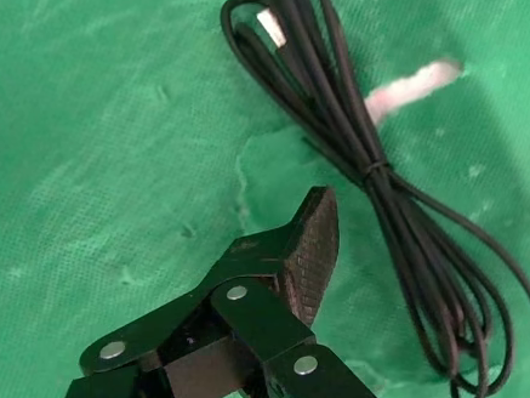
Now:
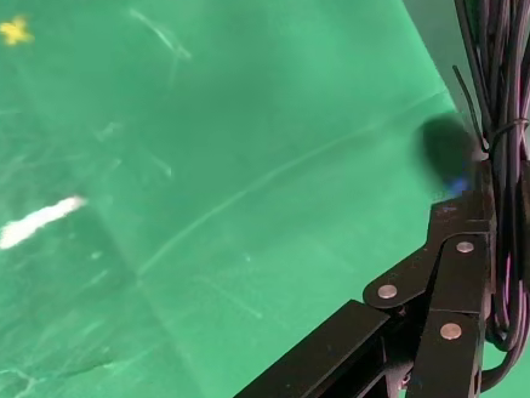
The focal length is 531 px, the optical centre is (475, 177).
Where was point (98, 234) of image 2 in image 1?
[483, 134]
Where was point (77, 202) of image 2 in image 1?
[448, 70]
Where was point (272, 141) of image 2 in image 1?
out of view
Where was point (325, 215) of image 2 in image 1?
out of view
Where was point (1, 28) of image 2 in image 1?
out of view
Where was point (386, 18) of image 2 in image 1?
out of view
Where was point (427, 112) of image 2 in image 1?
out of view
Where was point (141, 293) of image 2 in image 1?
out of view
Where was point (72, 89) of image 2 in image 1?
out of view
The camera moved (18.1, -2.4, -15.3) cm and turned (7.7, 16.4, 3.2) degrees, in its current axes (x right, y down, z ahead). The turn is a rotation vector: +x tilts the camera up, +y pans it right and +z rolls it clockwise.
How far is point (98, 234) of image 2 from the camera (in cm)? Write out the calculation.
Match in image 1: (483, 134)
Lens distortion: small
With the camera's turn undone = (483, 134) rotated by (-7.7, -16.4, -3.2) degrees = (327, 210)
Shift in x = 327 - 98 = 229 px
Pixels from centre = 327 - 475 = -148 px
Depth = (focal length * move right - pixels from centre * move ahead) / shift = (531 * 18.1 - (-148) * (-15.3)) / 229 = (9611.1 - 2264.4) / 229 = 7346.7 / 229 = 32.1 cm
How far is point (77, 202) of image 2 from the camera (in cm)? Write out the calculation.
Match in image 1: (448, 70)
Lens distortion: too large to triangulate
Depth by eye ≈ 31.3 cm
